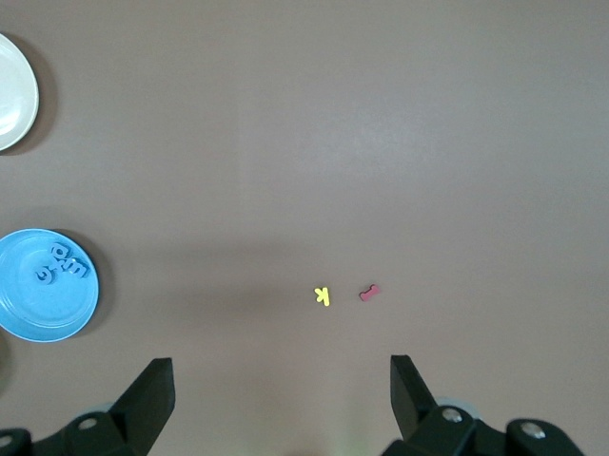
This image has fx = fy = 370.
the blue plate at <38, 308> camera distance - 0.643 metres.
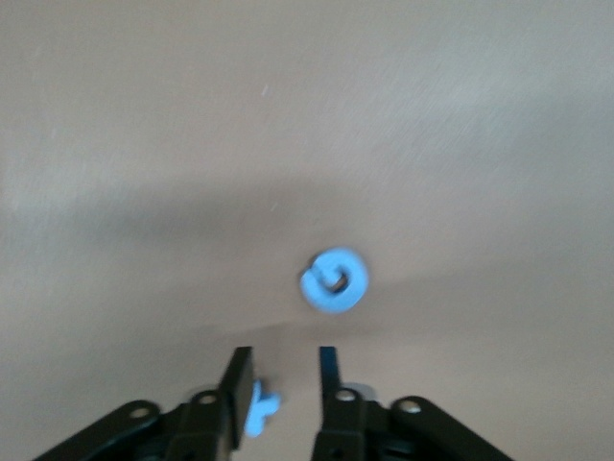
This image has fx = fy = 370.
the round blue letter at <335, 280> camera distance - 0.191 metres.
